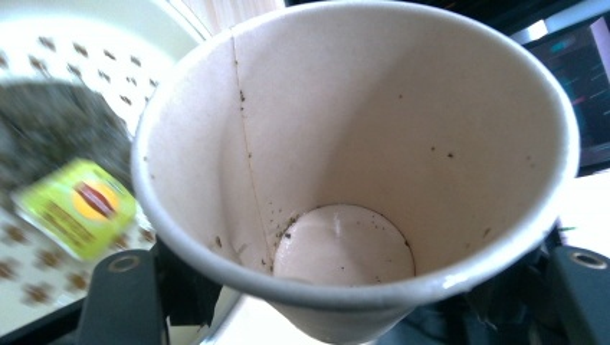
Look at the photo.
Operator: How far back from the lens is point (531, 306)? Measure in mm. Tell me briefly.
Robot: In camera coordinates, point (531, 306) has a depth of 68 mm.
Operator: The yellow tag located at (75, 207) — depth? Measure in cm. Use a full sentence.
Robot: Looking through the camera, the yellow tag located at (75, 207) is about 10.5 cm away.
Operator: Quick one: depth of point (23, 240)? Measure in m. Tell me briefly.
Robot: Looking through the camera, point (23, 240) is about 0.102 m away.
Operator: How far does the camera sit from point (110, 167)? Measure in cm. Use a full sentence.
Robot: Relative to the camera, point (110, 167) sits at a depth of 12.8 cm.
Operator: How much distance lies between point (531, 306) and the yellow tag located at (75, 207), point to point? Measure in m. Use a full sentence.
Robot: In the real scene, point (531, 306) and the yellow tag located at (75, 207) are separated by 0.134 m, point to point.
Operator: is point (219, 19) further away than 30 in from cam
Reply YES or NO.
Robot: NO.
